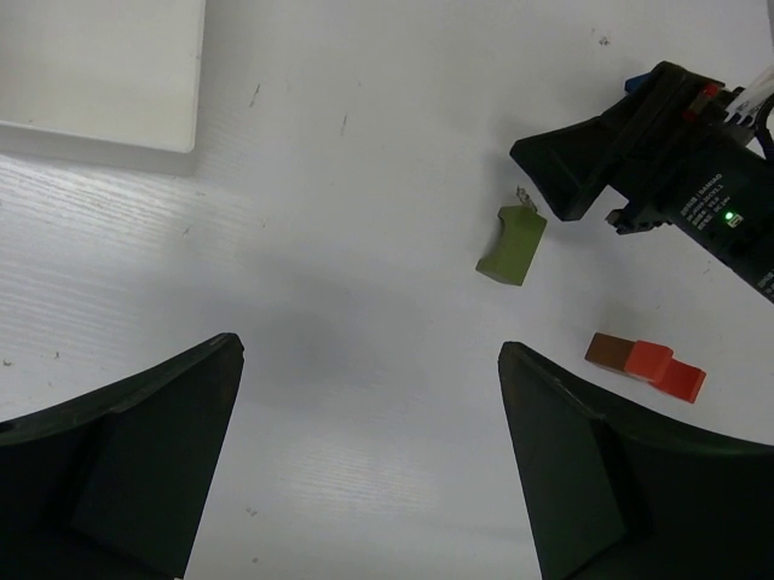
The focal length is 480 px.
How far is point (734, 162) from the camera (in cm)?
26.7
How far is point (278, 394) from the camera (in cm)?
35.2
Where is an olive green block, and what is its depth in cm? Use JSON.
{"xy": [509, 262], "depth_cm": 38.2}
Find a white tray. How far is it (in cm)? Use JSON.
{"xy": [100, 73], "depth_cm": 28.4}
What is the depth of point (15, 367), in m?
0.286
